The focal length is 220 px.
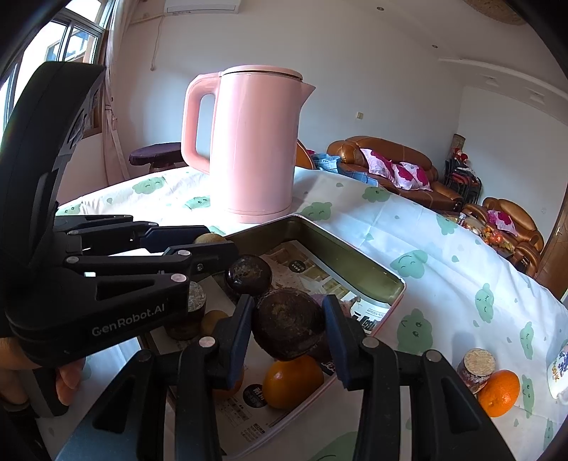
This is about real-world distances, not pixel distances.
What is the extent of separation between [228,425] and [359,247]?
27.1 centimetres

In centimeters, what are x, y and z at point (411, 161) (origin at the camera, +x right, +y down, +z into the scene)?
(180.1, -119.8, 259.6)

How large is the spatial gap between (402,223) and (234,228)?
257 mm

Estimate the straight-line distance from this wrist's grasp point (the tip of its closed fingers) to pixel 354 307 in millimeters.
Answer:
102

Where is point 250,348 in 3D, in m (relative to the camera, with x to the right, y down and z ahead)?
(-0.028, 0.081, 0.154)

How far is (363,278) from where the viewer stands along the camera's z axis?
0.213 metres

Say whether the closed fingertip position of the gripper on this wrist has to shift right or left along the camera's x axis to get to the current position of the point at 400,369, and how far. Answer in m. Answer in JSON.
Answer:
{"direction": "right", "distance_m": 0.041}

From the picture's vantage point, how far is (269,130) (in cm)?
25.8

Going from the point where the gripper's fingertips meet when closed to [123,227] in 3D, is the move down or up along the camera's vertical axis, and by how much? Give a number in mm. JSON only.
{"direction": "up", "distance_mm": 48}

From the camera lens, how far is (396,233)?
30.6cm

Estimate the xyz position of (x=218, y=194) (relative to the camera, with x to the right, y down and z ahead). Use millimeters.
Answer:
(-104, -75, 314)

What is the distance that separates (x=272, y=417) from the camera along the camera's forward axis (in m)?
0.110

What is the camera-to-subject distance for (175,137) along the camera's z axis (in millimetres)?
1858

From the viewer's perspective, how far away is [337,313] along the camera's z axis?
9.9cm

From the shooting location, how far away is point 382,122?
8.130ft

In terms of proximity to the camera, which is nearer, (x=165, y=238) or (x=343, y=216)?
(x=165, y=238)

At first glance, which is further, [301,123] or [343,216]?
[301,123]

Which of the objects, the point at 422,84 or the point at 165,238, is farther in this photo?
the point at 422,84

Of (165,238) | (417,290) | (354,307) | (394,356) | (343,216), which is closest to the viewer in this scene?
(394,356)

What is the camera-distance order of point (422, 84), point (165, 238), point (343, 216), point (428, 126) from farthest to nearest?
point (428, 126), point (422, 84), point (343, 216), point (165, 238)

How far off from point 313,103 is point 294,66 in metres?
0.510

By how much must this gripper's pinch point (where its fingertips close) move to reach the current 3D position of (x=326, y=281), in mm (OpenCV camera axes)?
(42, 3, 100)

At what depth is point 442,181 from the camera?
3.172 meters

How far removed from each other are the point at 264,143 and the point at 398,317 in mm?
265

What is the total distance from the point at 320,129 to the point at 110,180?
241.1 centimetres

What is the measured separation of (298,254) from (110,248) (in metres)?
0.195

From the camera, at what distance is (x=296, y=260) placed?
0.250 metres
